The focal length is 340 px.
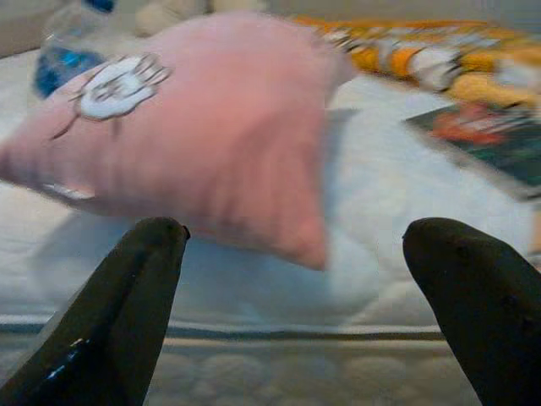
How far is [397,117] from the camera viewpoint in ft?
1.69

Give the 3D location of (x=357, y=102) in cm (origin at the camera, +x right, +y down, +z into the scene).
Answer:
(15.0, -16.7, 58.5)

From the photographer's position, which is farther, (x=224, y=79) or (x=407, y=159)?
(x=407, y=159)

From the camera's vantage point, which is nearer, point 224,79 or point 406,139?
point 224,79

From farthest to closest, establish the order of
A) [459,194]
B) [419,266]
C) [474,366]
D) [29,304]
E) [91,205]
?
[459,194], [29,304], [91,205], [419,266], [474,366]

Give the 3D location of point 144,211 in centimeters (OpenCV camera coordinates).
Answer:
(-8.9, 0.8, 24.8)

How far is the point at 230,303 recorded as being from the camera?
307 millimetres

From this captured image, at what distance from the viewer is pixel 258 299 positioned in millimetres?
307

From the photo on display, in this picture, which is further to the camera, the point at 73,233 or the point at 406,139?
the point at 406,139

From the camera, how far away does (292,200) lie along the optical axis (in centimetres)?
24.1

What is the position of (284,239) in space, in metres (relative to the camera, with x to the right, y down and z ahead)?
(0.010, 0.026, 0.233)

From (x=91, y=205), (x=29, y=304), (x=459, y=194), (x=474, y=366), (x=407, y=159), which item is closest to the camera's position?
(x=474, y=366)

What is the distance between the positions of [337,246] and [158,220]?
9.79 inches

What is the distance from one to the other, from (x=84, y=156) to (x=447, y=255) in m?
0.24

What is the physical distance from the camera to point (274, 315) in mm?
308

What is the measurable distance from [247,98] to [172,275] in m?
0.19

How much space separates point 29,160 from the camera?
9.95 inches

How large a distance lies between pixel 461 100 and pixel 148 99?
1.699 feet

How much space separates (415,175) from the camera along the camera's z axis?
381mm

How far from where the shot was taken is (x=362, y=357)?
32.2 centimetres

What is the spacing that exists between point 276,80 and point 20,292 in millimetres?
290

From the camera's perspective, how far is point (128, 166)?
0.24 metres

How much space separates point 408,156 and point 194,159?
28.5 centimetres
